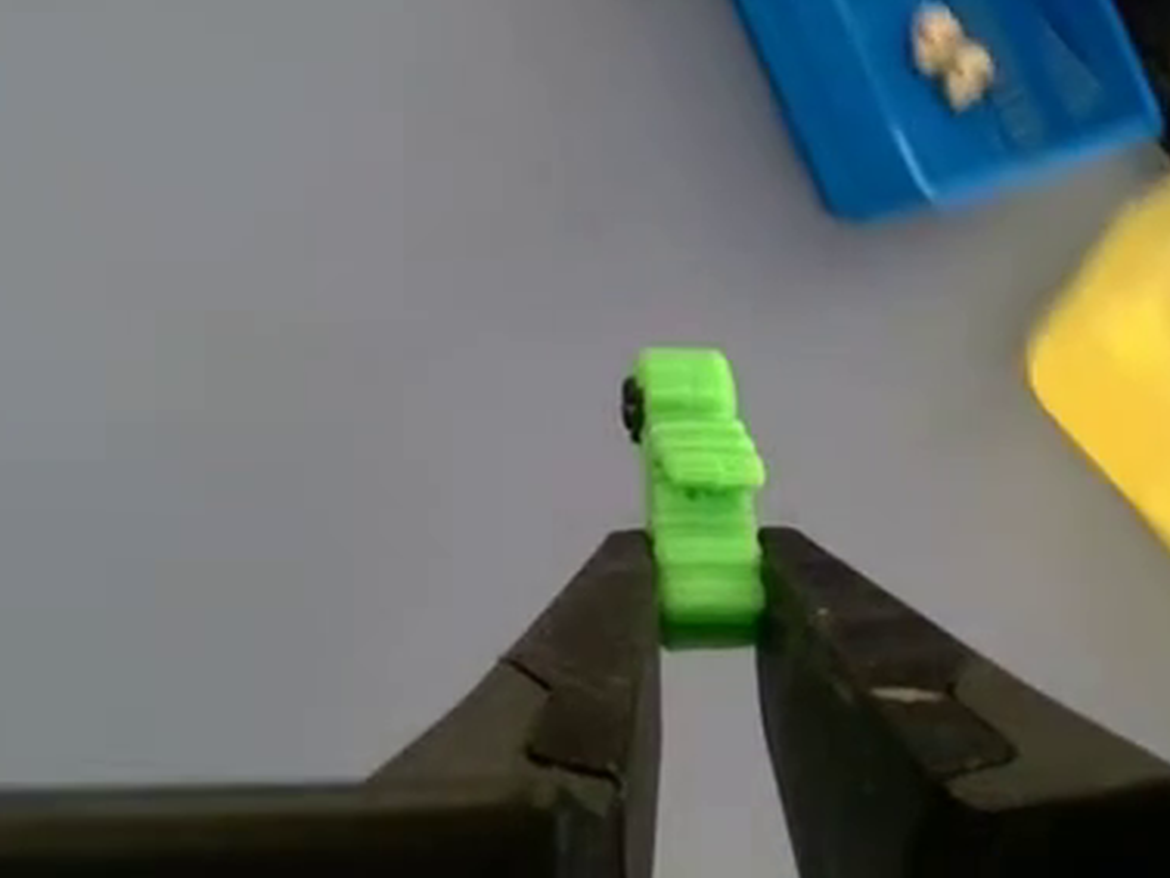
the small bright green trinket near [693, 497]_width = 0.5 inches.
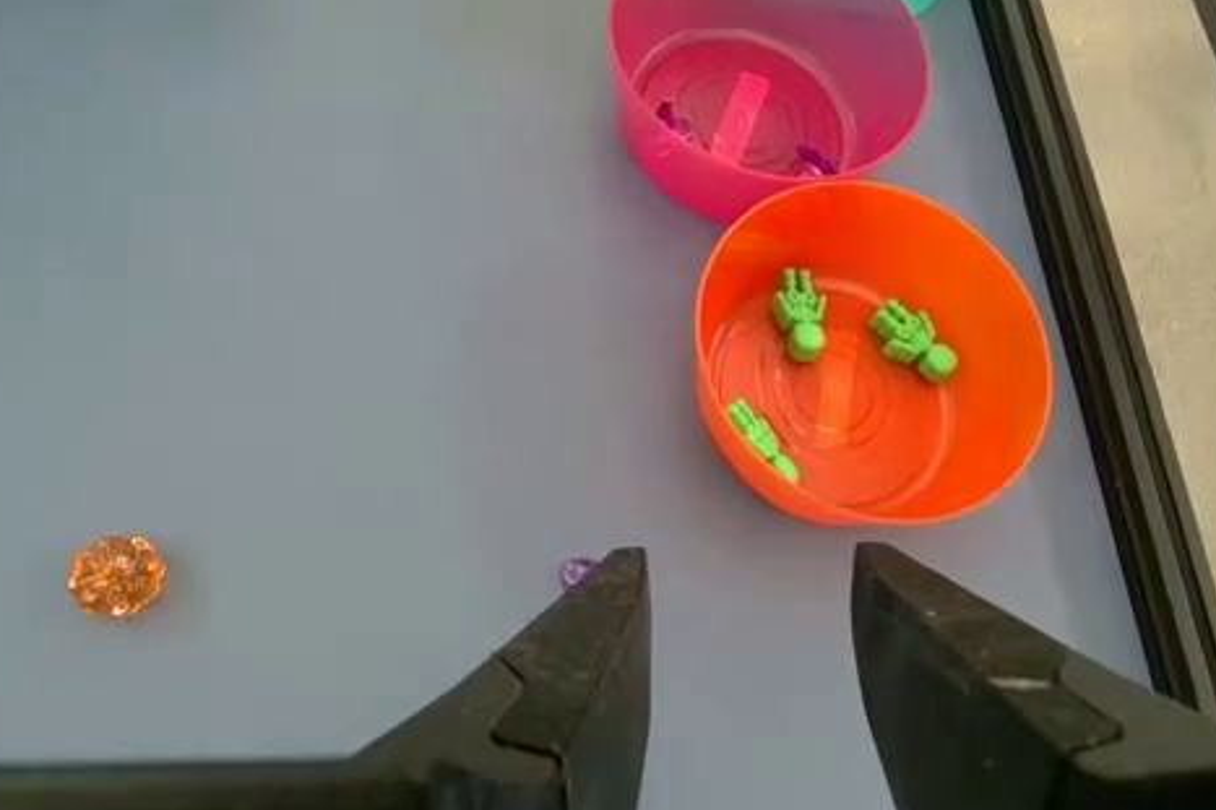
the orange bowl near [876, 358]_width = 4.5 inches.
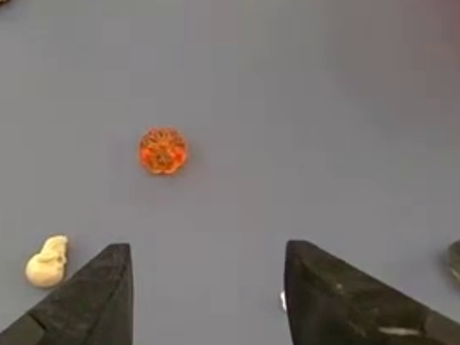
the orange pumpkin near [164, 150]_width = 1.0 inches.
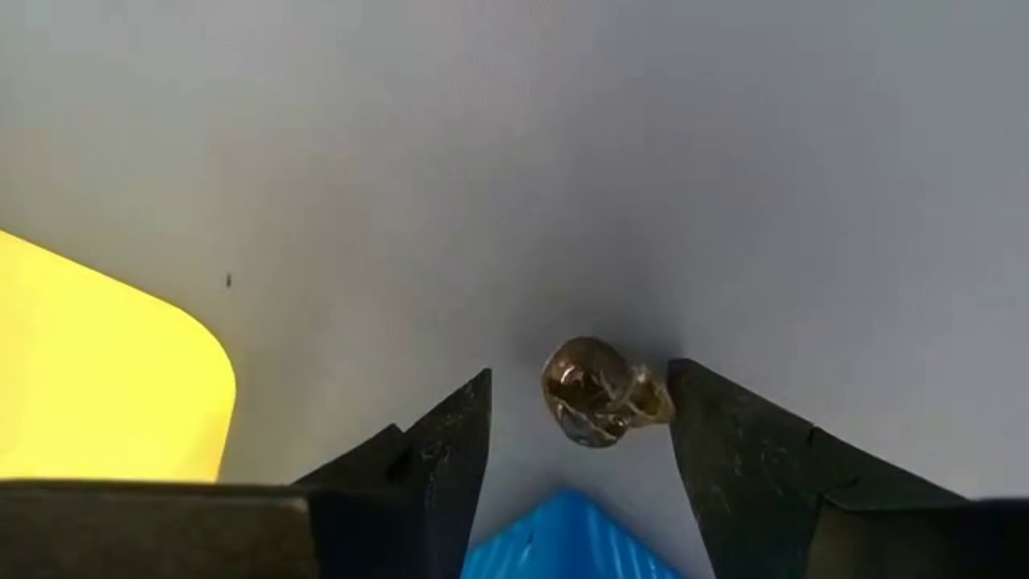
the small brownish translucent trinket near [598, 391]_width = 0.9 inches.
